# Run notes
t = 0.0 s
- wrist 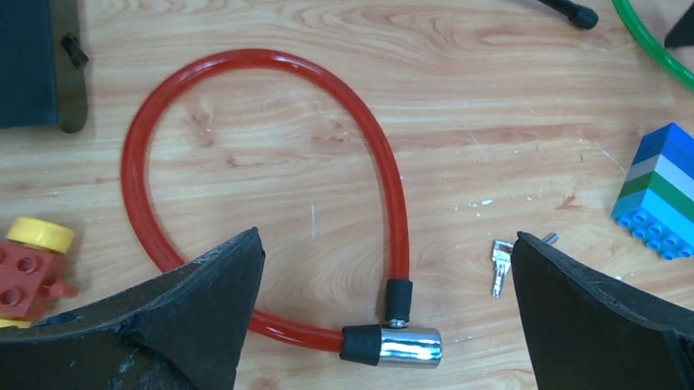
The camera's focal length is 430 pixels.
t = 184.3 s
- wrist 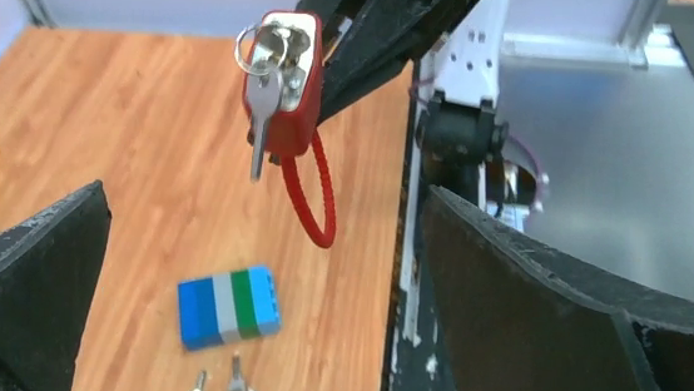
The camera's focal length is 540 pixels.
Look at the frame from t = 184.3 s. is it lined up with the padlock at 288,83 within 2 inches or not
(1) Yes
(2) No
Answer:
1
